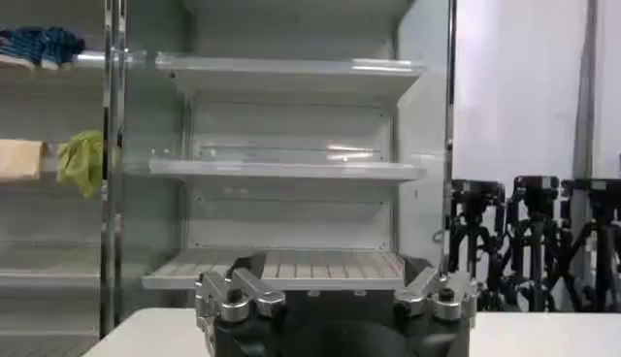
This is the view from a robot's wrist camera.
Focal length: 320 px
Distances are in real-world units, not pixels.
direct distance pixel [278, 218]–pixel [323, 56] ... 0.75 m
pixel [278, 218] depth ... 1.39 m
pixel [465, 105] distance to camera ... 1.64 m
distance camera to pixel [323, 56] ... 1.45 m
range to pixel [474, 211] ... 1.19 m
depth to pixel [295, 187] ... 1.39 m
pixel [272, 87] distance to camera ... 1.26 m
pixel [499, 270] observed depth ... 1.06 m
